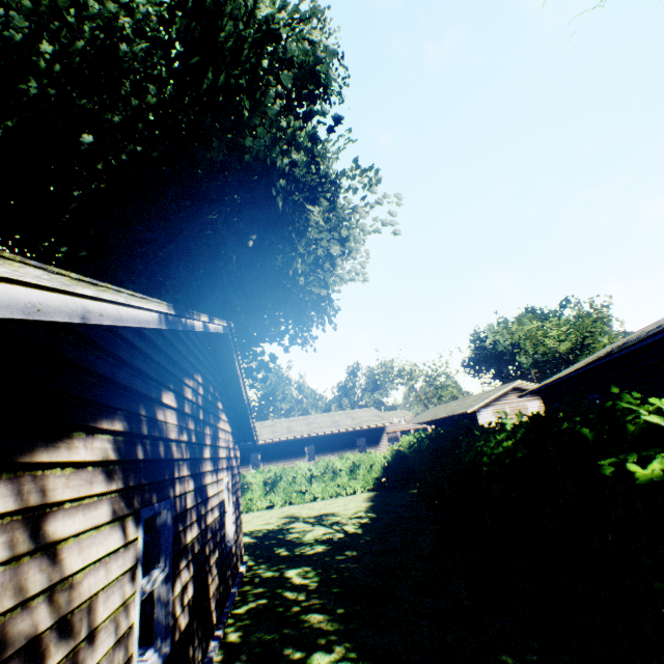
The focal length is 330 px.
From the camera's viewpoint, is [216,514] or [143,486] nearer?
[143,486]

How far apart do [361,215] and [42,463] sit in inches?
656

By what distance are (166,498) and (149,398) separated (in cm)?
131

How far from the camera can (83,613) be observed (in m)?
2.34

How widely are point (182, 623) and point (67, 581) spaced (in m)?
2.96

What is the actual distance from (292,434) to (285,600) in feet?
78.8

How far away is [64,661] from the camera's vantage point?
212 centimetres

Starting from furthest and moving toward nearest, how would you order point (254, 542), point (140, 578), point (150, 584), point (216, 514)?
point (254, 542) → point (216, 514) → point (150, 584) → point (140, 578)

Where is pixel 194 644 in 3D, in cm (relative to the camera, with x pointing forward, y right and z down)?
(471, -195, 444)

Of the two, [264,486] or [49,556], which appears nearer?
[49,556]

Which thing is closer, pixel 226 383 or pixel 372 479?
pixel 226 383

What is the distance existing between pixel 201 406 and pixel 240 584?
5.27 m

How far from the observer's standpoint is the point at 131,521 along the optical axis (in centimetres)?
316

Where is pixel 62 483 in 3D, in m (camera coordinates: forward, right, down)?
(2.24, -1.82, 1.03)

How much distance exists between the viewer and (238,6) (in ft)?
21.7

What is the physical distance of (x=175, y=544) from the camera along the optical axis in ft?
14.1

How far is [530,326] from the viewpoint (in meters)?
74.8

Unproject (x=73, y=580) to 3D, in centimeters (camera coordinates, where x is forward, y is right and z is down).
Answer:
(226, -176, 169)

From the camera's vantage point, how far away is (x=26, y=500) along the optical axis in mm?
1922

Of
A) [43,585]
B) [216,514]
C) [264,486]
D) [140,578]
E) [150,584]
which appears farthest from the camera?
[264,486]

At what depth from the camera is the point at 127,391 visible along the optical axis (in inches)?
130

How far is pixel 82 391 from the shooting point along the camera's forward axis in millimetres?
2561

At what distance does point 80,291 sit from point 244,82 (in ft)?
30.2
